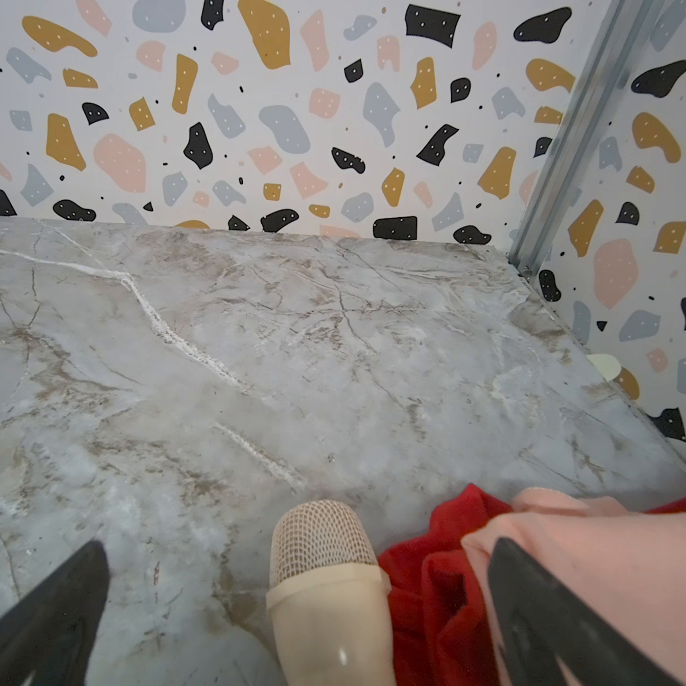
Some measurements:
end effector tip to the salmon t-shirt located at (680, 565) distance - 14.2 cm
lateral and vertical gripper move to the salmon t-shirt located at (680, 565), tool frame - right by 13.4 cm, down by 3.9 cm
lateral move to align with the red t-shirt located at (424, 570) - right by 5.1 cm
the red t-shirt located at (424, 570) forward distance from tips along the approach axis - 3.6 cm
